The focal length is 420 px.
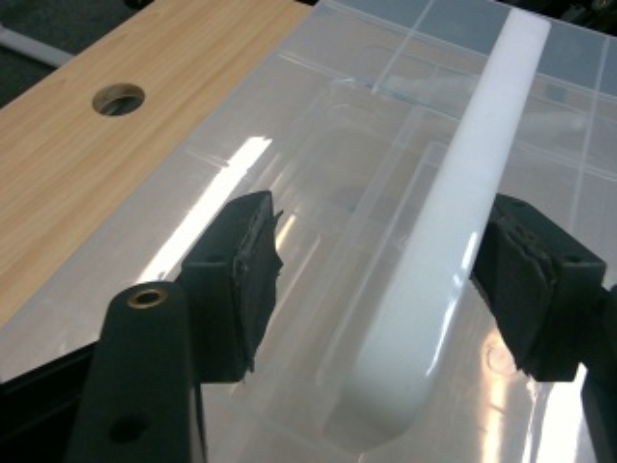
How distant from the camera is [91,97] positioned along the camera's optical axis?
0.431m

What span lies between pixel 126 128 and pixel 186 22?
0.180 metres

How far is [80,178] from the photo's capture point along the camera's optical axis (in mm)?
374

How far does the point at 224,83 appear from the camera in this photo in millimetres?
443

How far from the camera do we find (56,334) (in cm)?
29.7

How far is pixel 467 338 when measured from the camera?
281mm

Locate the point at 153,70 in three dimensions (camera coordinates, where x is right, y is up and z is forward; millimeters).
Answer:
(-162, 169, 454)

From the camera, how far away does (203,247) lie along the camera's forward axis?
0.085 metres

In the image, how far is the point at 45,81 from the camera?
17.42 inches

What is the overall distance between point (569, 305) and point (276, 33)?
0.492 meters

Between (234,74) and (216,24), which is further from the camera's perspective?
(216,24)

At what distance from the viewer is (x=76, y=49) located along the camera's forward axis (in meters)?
1.544

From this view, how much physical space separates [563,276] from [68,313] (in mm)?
319

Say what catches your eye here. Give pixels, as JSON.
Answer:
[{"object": "handle", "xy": [486, 164]}]

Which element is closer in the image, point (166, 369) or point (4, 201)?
point (166, 369)

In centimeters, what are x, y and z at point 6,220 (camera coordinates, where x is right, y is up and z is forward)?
(-23.7, 0.8, 35.1)

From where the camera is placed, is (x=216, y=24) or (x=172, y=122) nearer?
(x=172, y=122)

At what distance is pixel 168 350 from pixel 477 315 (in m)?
0.268
